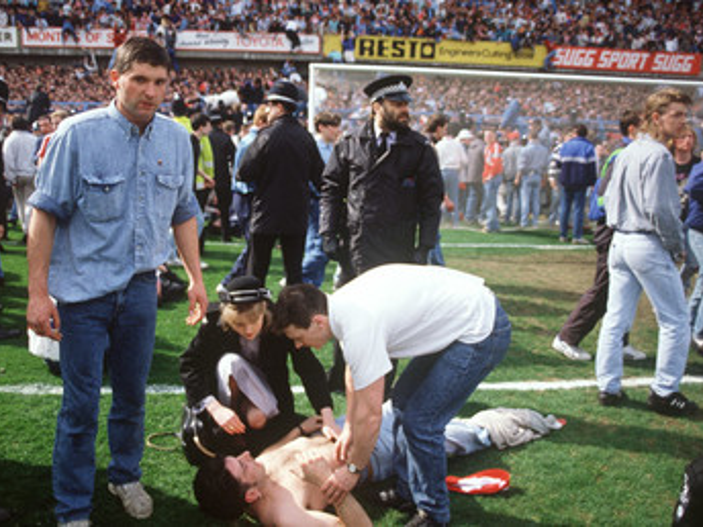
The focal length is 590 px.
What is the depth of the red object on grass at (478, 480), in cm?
327.8
